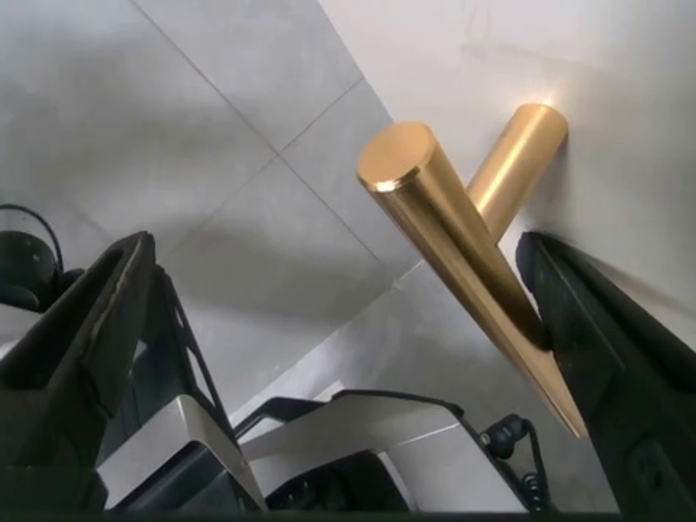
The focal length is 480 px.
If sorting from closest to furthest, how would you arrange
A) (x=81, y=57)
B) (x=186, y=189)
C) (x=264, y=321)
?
(x=81, y=57), (x=186, y=189), (x=264, y=321)

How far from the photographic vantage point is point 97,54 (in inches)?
18.80

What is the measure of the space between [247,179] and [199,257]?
0.15 metres

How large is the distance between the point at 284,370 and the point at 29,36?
72.9 centimetres

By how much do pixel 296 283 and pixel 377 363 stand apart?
0.21 meters

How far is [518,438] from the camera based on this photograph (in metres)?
0.54

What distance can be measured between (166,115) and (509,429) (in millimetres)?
539

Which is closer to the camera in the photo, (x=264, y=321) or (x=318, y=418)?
(x=318, y=418)

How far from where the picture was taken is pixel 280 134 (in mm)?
623

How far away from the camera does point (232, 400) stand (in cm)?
99.6

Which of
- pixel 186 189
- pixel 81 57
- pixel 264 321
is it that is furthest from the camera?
pixel 264 321

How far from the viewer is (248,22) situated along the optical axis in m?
0.52

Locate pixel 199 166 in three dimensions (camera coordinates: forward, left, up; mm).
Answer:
(612, 198, 126)

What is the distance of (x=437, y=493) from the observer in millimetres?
502

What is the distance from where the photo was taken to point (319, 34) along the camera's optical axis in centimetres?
55.6

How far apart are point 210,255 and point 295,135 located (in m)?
0.23

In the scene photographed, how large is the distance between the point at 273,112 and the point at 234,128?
5.4 centimetres

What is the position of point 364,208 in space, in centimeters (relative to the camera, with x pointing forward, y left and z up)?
(77.2, -2.5, 8.6)

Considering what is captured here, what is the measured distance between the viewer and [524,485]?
1.671 ft

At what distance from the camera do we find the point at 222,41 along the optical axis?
51.8cm

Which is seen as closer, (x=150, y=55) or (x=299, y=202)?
(x=150, y=55)

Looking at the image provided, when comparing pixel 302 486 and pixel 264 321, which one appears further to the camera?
pixel 264 321

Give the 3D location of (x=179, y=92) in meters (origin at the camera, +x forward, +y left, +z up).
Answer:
(0.537, 0.199, 0.199)
